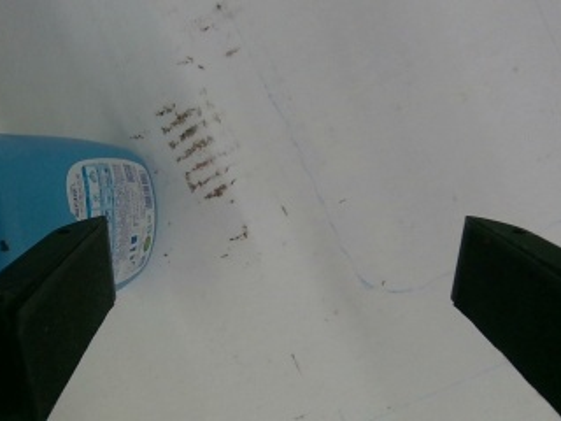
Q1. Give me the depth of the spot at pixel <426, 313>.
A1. approximately 27.0 cm

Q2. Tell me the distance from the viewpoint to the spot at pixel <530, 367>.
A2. approximately 8.1 cm

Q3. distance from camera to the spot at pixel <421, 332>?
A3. approximately 27.0 cm

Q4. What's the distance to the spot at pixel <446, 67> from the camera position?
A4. approximately 26.0 cm

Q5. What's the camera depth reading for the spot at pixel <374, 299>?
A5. approximately 26.8 cm

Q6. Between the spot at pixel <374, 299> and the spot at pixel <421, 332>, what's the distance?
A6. approximately 4.0 cm

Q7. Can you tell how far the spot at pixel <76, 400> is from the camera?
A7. approximately 26.7 cm

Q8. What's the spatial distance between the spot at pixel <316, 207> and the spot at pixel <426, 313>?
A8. approximately 10.4 cm

